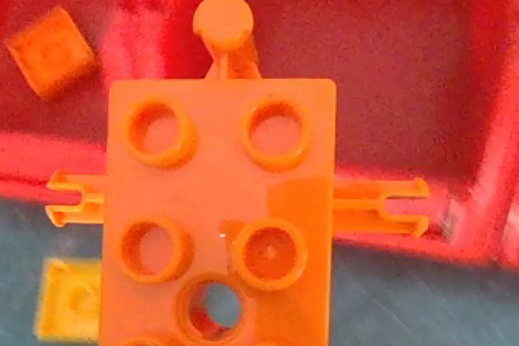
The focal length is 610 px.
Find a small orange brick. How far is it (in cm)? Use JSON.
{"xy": [51, 51], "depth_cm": 27.8}
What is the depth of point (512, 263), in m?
0.194
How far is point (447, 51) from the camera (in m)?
0.249
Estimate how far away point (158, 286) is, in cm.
8.2
